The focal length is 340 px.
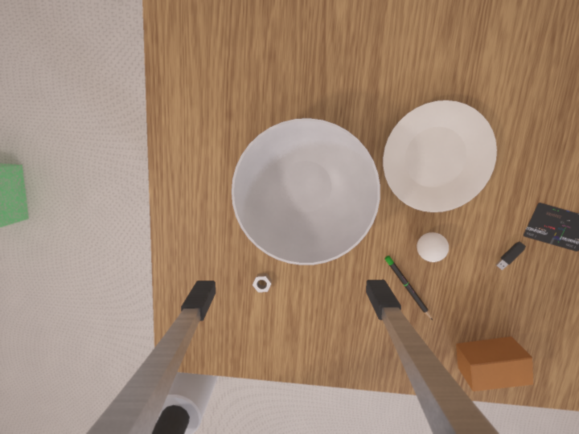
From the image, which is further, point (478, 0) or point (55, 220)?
point (55, 220)

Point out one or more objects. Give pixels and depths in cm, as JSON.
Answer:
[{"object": "ball", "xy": [433, 247], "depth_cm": 47.6}, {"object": "card", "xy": [554, 227], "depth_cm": 49.9}, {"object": "nut", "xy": [262, 287], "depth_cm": 54.4}, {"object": "block", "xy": [494, 364], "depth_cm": 49.7}, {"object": "plate", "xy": [440, 156], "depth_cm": 48.2}, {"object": "bowl", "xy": [305, 191], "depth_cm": 50.6}]

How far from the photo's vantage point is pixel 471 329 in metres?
0.546

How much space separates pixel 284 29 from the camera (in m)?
0.459

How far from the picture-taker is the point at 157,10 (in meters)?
0.463

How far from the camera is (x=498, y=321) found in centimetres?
54.0

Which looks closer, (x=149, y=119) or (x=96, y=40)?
(x=149, y=119)

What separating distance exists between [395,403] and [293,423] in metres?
0.488

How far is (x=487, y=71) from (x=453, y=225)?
0.705 feet

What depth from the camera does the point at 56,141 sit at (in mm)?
1376

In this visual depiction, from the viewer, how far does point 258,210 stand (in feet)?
1.607

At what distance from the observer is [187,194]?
52.1 cm

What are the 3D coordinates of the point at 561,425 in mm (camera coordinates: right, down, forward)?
(1238, 949, 1546)

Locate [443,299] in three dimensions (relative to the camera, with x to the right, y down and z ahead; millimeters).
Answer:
(243, 130, 537)

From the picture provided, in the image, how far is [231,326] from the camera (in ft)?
1.874

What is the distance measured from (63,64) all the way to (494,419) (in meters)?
2.376

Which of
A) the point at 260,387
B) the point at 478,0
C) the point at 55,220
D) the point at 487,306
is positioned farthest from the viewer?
the point at 260,387

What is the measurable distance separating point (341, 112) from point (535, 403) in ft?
1.905
